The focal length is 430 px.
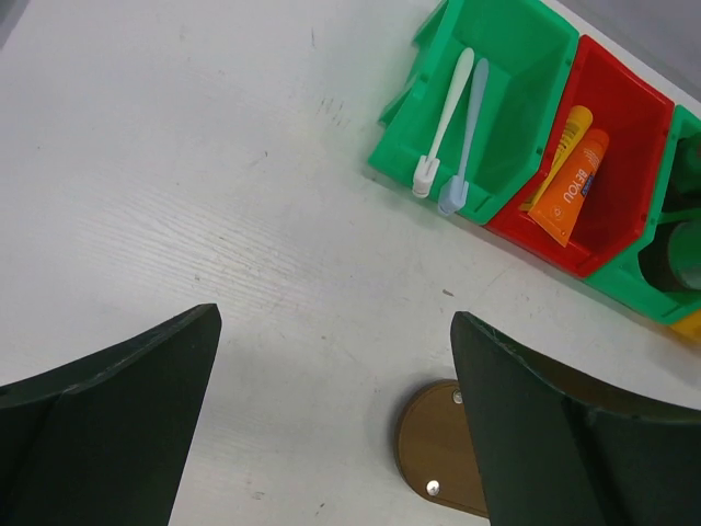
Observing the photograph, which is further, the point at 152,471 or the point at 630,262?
the point at 630,262

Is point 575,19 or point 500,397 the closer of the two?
point 500,397

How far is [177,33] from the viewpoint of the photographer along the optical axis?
0.337m

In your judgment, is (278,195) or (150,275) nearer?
(150,275)

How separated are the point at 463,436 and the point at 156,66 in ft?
1.270

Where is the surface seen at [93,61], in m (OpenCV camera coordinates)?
(-0.189, -0.153, 0.316)

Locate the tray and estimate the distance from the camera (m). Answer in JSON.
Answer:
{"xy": [438, 449], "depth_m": 0.352}

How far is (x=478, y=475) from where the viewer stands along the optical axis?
0.361 meters

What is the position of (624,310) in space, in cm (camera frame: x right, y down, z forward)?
(30.1, 4.7, 46.4)

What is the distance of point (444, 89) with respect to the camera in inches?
15.70

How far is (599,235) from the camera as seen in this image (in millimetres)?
403

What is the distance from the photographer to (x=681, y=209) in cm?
42.0

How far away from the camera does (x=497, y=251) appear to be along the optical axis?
1.369 feet

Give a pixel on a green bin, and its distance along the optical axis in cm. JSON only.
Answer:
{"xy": [526, 44], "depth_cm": 38.7}

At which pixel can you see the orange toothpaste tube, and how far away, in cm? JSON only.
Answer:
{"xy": [572, 186], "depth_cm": 39.4}

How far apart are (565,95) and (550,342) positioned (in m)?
0.231

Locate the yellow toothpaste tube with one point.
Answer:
(566,130)

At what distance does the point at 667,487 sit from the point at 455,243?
0.358 meters

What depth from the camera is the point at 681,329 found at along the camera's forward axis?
0.443m

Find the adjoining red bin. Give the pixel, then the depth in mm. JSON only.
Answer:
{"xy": [646, 104], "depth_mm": 400}

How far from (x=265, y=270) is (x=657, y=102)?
0.388 meters

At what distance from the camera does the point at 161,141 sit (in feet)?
1.074
